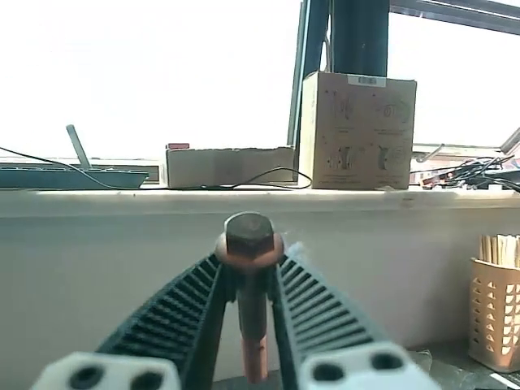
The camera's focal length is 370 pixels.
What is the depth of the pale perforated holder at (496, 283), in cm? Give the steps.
Real size ≈ 15.8 cm
Opposite edges: (494, 264), (494, 370)
Apparent size = 370 − 264 = 106 px
Distance = focal length × real size / apparent size = 370 × 15.8 / 106 = 55.2 cm
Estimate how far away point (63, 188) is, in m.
0.434
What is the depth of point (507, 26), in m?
1.158
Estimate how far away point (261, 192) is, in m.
0.499
